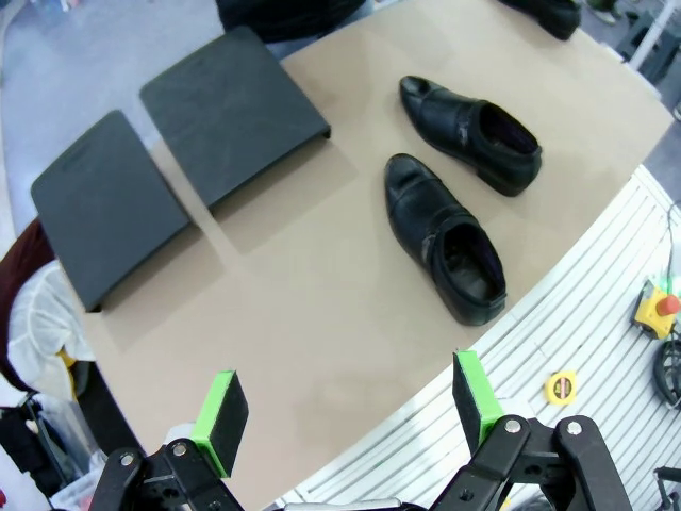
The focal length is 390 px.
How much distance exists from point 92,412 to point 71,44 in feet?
9.228

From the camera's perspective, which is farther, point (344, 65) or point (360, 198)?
point (344, 65)

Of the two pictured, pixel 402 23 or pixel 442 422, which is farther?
pixel 402 23

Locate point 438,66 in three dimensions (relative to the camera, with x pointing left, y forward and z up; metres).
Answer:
(-0.178, 0.636, 0.360)

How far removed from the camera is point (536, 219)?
0.544m

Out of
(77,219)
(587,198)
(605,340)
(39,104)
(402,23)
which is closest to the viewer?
(77,219)

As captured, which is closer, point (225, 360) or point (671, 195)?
point (225, 360)

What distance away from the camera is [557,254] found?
52.6 centimetres

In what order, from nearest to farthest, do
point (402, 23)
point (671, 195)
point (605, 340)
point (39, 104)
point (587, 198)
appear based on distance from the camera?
point (587, 198) → point (605, 340) → point (402, 23) → point (671, 195) → point (39, 104)

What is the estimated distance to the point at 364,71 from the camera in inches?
25.16

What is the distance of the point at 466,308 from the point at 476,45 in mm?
538

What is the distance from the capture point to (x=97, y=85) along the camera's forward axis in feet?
6.417

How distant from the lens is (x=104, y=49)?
2.064 meters

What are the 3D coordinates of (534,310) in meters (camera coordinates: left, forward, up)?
(-0.348, 0.638, -0.087)

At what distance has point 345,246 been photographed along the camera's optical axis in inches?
21.58

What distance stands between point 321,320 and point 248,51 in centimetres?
42.8

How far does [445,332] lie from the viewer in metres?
0.505

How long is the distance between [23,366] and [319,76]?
1.086m

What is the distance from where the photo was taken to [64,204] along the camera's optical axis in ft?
1.590

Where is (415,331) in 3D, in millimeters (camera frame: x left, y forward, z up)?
(-98, 508, -93)

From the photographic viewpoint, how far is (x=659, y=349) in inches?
23.10

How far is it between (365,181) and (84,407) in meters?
1.139

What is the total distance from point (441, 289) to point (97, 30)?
3.179 m
